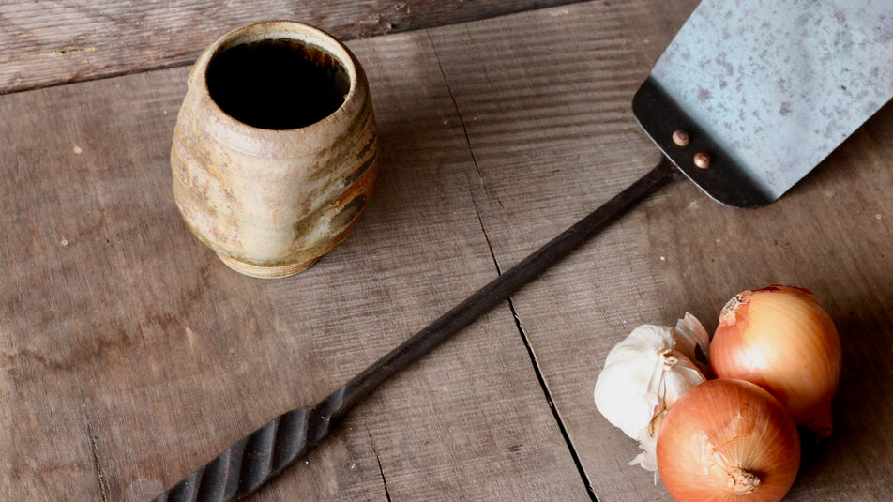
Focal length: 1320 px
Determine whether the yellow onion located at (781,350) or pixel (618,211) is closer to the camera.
That's the yellow onion located at (781,350).
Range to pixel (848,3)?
About 26.1 inches from the camera.
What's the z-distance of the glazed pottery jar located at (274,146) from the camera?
About 22.3 inches.
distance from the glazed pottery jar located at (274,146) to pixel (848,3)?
I'd say 11.9 inches.
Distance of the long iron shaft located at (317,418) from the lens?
24.0 inches.
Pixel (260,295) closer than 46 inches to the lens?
yep
